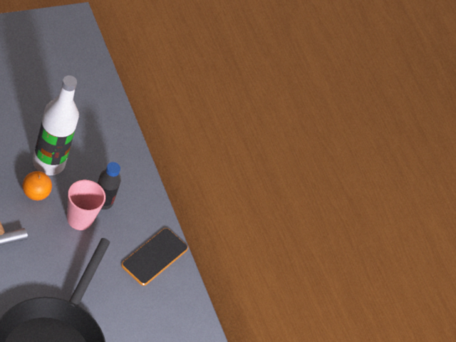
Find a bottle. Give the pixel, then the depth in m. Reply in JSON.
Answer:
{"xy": [110, 183], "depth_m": 3.404}

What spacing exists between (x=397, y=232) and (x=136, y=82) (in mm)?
949

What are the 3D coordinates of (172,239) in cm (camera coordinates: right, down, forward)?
(-12.6, 15.5, 347.0)

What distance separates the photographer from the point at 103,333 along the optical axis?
3300 millimetres

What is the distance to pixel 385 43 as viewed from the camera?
5252mm

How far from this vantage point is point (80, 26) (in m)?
3.775

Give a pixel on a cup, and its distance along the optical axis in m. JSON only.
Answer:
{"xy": [84, 204], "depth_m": 3.452}

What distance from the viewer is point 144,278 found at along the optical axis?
3.393 meters

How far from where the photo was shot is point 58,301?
10.730 feet

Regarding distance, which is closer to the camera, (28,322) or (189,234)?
(28,322)

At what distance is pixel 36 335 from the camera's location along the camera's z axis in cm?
325.3

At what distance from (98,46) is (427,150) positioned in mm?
1615

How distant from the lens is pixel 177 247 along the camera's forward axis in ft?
11.357

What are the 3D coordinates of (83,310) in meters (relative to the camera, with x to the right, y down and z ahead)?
(-0.308, 0.295, 3.268)

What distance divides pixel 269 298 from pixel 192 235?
0.299 metres

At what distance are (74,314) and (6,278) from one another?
0.173 m

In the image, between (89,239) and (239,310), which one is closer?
(89,239)

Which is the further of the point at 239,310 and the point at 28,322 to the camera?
the point at 239,310

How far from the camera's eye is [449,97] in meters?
5.182
